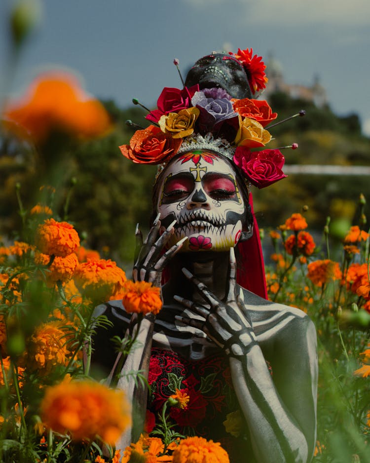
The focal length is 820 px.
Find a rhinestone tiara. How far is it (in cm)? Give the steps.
Position in the image: (202, 144)
Opposite edges: (159, 164), (228, 141)
Size in the image = sqrt((228 - 159)^2 + (164 - 141)^2) = 73 px
Physical size ≈ 15.5 cm
Depth = focal length * physical size / size in the image = 820 * 15.5 / 73 = 174.1 cm
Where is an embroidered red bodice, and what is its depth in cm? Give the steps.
Position in the image: (201, 398)
Opposite edges: (152, 350), (251, 459)
Size in the image = sqrt((251 - 152)^2 + (459 - 350)^2) = 147 px
Physical size ≈ 28.5 cm
Depth = focal length * physical size / size in the image = 820 * 28.5 / 147 = 159.0 cm
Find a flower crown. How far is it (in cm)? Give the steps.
Position in the image: (212, 127)
Opposite edges: (129, 122), (301, 115)
Size in the image = sqrt((301 - 129)^2 + (122 - 115)^2) = 172 px
Physical size ≈ 36.7 cm
Depth = focal length * physical size / size in the image = 820 * 36.7 / 172 = 175.0 cm
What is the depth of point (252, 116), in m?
1.760
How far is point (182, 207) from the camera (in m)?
1.652
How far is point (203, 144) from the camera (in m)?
1.736
